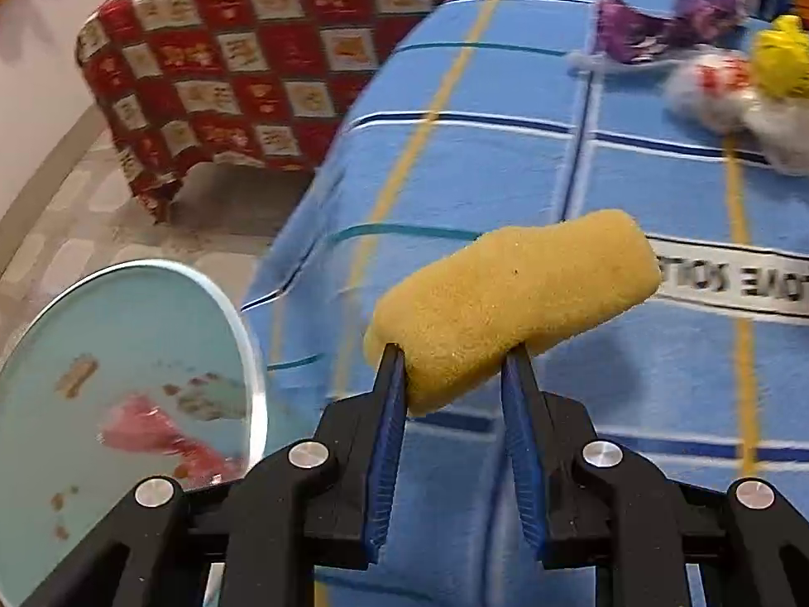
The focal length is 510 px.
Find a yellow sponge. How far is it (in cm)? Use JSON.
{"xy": [515, 307], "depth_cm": 11.7}
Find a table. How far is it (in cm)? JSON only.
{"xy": [665, 401], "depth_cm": 15.5}
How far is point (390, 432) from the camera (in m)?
0.09
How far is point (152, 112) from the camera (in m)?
0.89
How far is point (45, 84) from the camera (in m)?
1.31
